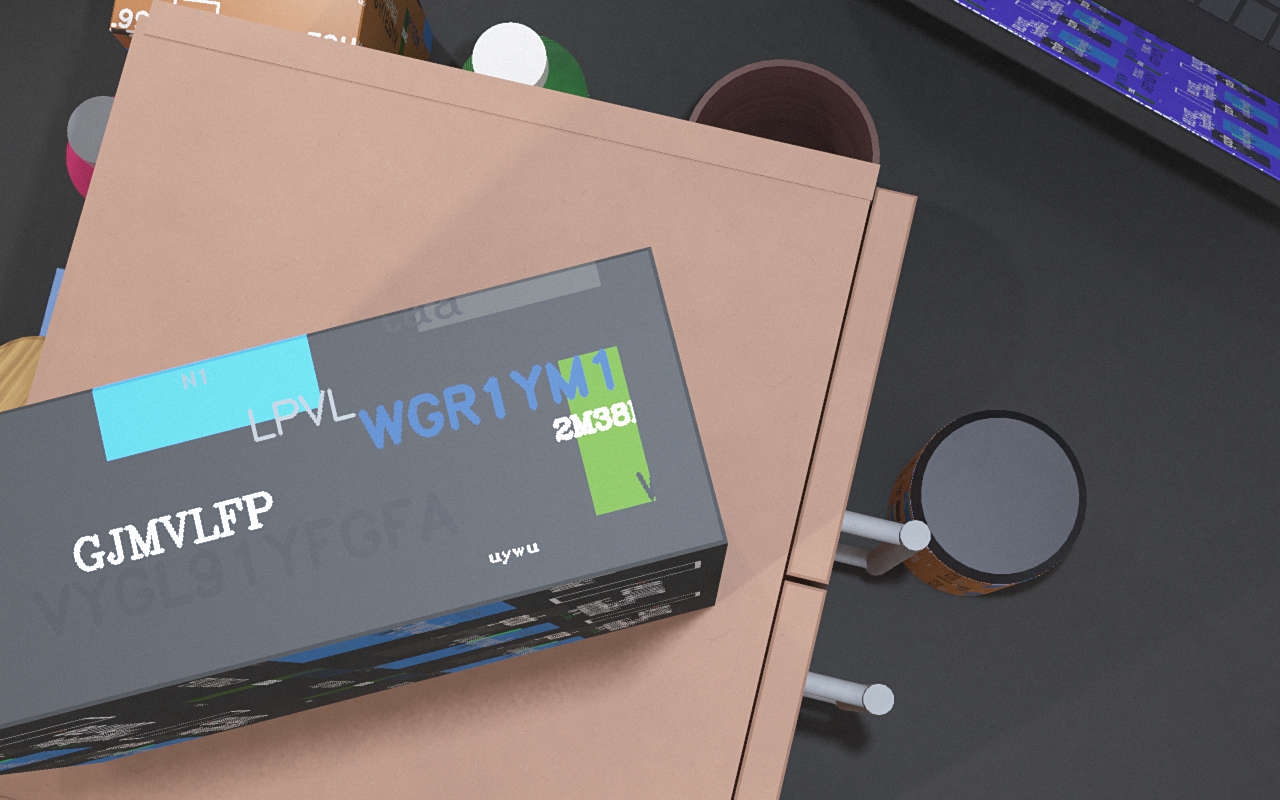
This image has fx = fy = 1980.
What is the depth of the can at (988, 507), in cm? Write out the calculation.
Real size ≈ 7.3 cm
Opposite edges: (958, 418), (1015, 583)
Apparent size = √((1015 - 958)² + (583 - 418)²) = 175 px
Distance from the camera = focal length × real size / apparent size = 1980 × 7.3 / 175 = 82.6 cm
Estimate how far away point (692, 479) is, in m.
0.366
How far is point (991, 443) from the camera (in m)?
0.833
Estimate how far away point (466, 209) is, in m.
0.662
